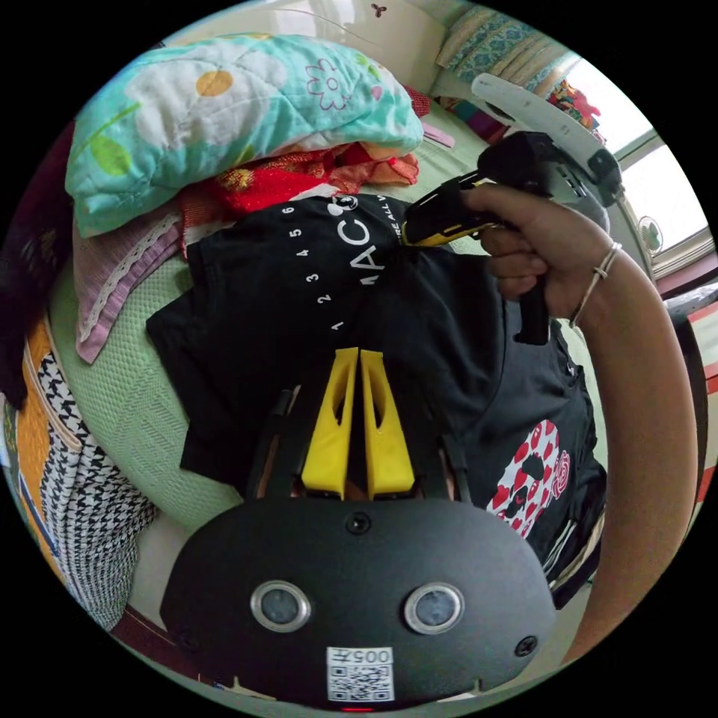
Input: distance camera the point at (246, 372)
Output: The point at (246, 372) sits about 16.6 centimeters away.
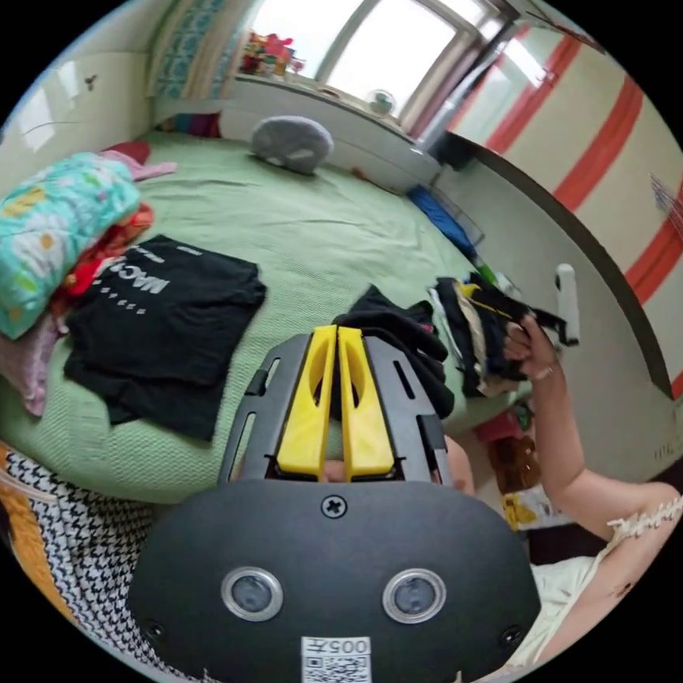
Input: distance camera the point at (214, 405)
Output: The point at (214, 405) sits about 31.0 centimeters away.
